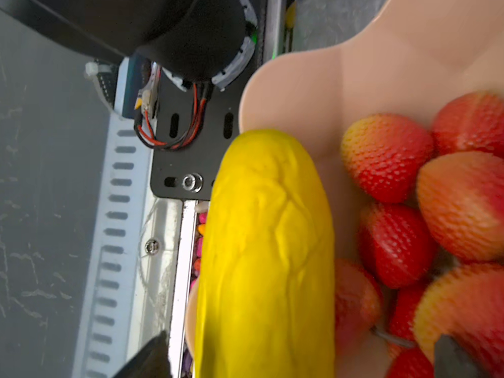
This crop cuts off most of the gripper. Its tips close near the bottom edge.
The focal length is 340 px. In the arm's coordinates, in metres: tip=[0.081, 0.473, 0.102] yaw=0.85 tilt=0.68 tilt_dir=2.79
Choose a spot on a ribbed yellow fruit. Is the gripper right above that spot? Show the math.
Ribbed yellow fruit: pixel (266, 288)
Spot straight below the gripper: (306, 343)
Error right in the image ≈ -0.010 m
Error up in the image ≈ 0.016 m
Image right, in the arm's axes = (cos(yaw), sin(yaw)) = (cos(0.85), sin(0.85)) = (0.660, 0.751)
Image up, in the arm's axes = (-sin(yaw), cos(yaw)) = (-0.751, 0.660)
Move = error right * image right + error up * image up = -0.010 * (0.660, 0.751) + 0.016 * (-0.751, 0.660) = (-0.019, 0.003) m
Goal = tip + move = (0.081, 0.473) + (-0.019, 0.003) = (0.062, 0.476) m
Distance to move = sqrt((-0.019)^2 + 0.003^2) = 0.019 m
Lined up (within 0.02 m)? 0.019 < 0.02, so yes
